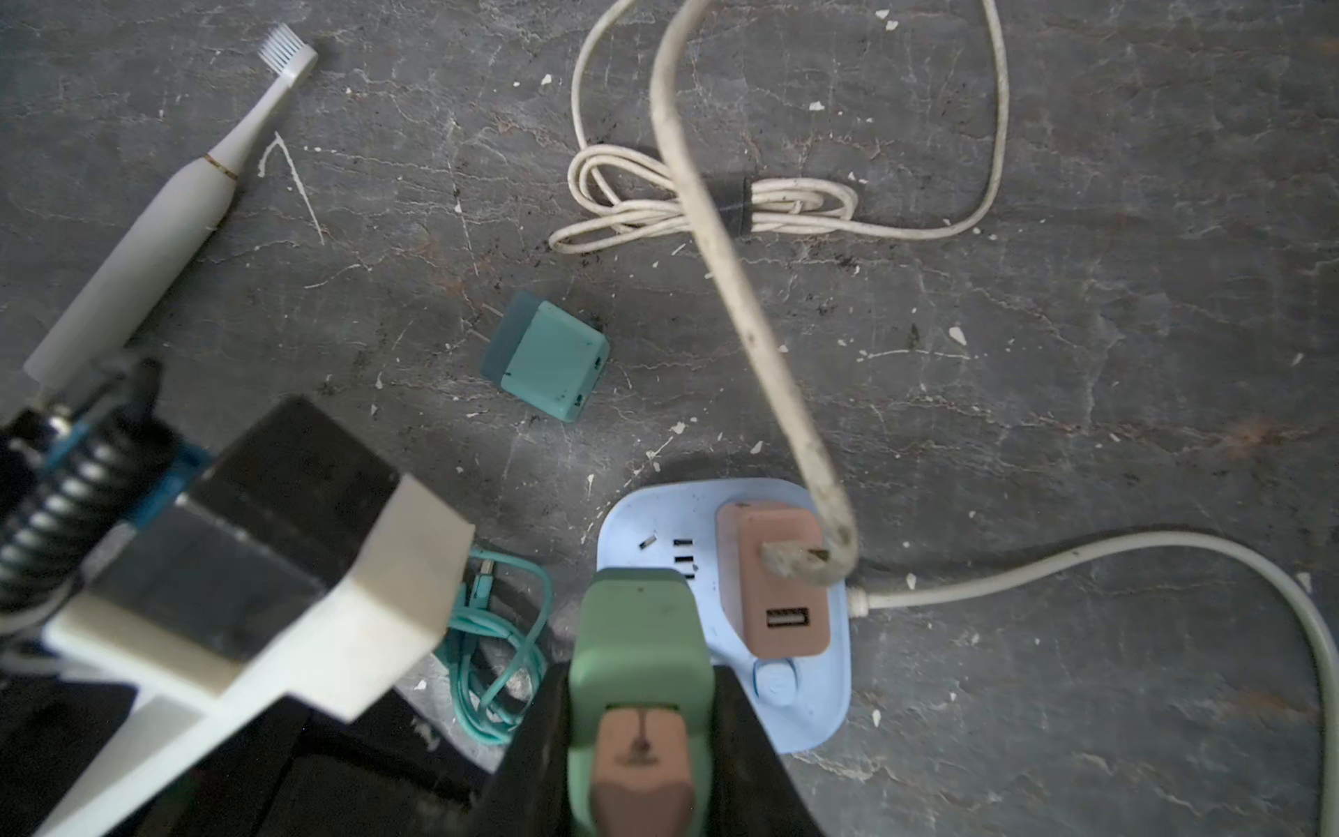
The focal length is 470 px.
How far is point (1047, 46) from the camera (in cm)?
22.1
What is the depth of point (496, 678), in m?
0.22
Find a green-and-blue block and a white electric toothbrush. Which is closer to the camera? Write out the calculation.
Green-and-blue block: pixel (546, 356), depth ≈ 20.4 cm
White electric toothbrush: pixel (114, 303), depth ≈ 23.9 cm
Compare the depths: 20.4 < 23.9
Closer to the camera: green-and-blue block
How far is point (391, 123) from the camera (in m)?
0.25
